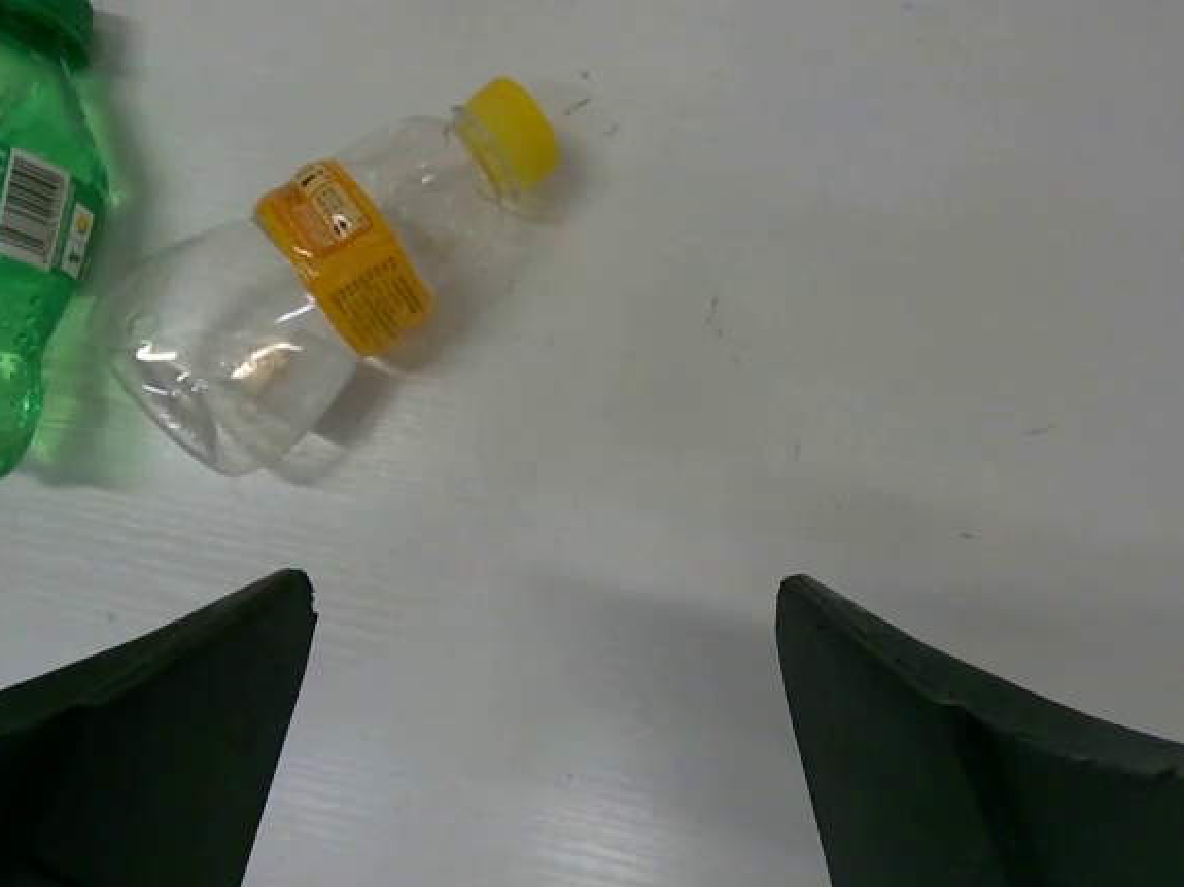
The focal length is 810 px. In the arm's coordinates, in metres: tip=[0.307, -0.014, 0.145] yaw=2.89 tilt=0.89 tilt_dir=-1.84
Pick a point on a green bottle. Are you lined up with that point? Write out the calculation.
Green bottle: pixel (3, 186)
Going straight down, the gripper lands at: (549, 550)
Error right in the image ≈ -0.157 m
Error up in the image ≈ 0.107 m
Image right, in the arm's axes = (cos(yaw), sin(yaw)) = (cos(2.89), sin(2.89)) = (-0.969, 0.249)
Image up, in the arm's axes = (-sin(yaw), cos(yaw)) = (-0.249, -0.969)
Move = error right × image right + error up × image up = -0.157 × (-0.969, 0.249) + 0.107 × (-0.249, -0.969) = (0.125, -0.143) m
New position = tip + move = (0.307, -0.014) + (0.125, -0.143) = (0.432, -0.157) m
Distance to move = √(0.125² + (-0.143)²) = 0.190 m
Lined up (within 0.02 m)? 0.190 ≥ 0.02, so no
